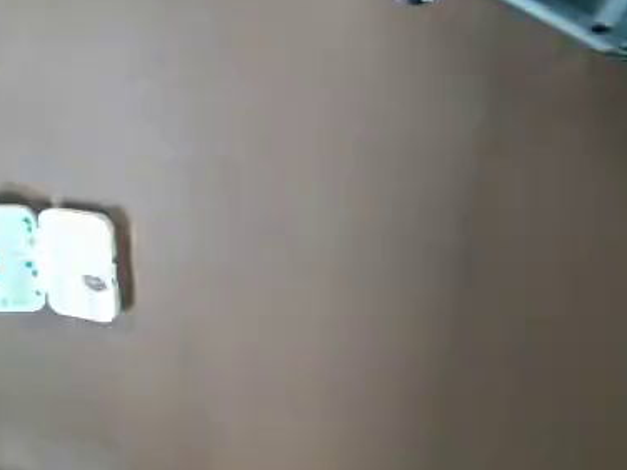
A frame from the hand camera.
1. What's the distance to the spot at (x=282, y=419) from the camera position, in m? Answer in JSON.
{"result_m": 0.628}
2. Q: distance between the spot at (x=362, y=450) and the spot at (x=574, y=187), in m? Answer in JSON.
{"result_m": 0.312}
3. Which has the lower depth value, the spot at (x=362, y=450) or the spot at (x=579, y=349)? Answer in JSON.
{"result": "spot at (x=579, y=349)"}
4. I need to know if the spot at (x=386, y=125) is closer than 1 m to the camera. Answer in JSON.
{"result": true}
